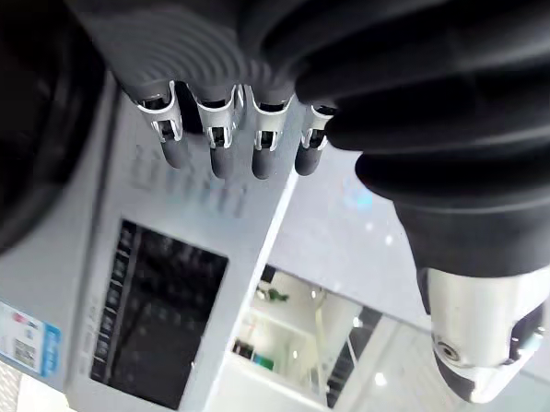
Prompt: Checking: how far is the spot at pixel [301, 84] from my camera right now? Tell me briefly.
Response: Close to 6.4 centimeters.

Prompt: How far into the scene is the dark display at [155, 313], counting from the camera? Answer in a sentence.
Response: It's 17.4 centimeters away.

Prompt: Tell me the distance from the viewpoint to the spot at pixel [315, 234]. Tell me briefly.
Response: Roughly 27.8 centimeters.

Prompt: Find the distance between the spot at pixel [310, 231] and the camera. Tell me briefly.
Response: About 28.0 centimeters from the camera.

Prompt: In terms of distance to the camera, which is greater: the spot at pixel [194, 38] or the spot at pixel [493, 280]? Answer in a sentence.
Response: I think the spot at pixel [493, 280].

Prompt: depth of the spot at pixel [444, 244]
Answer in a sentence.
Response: The camera is 9.2 centimeters from the spot at pixel [444, 244].

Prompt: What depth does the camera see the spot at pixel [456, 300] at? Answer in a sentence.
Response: The spot at pixel [456, 300] sits about 10.6 centimeters away.

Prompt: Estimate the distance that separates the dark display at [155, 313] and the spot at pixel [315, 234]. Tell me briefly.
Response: Estimated: 16.1 centimeters.

